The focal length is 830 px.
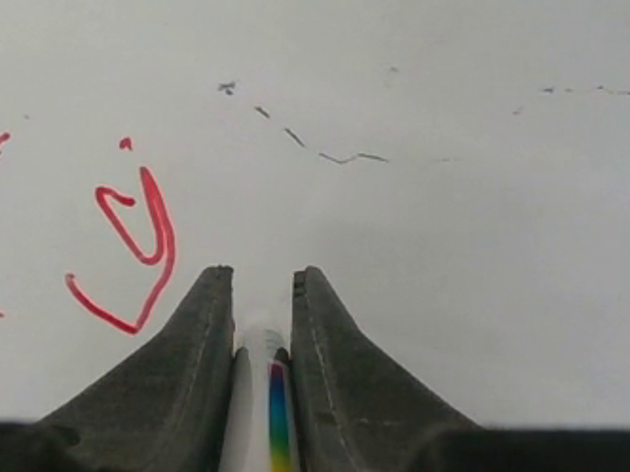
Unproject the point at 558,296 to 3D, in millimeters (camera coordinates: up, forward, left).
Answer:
(-14, 199, -57)

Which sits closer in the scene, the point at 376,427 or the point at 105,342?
the point at 376,427

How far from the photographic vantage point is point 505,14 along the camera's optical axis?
0.175 metres

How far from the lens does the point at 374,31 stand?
180 millimetres

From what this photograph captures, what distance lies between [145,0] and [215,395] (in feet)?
0.386

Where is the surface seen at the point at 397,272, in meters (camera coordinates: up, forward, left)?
(-0.009, 0.203, -0.020)

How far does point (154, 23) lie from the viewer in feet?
0.615

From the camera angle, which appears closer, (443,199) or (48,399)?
(443,199)

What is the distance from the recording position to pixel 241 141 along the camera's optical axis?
0.196 m

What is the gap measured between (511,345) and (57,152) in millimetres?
123

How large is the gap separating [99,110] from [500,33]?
9.6 centimetres

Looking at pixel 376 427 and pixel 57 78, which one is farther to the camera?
pixel 57 78

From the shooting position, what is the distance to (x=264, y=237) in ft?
0.672

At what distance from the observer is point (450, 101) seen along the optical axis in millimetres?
184

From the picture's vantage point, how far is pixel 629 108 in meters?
0.179

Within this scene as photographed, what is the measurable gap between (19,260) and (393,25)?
11.8cm

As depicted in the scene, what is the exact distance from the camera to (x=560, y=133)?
18.4 centimetres

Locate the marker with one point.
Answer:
[262,427]
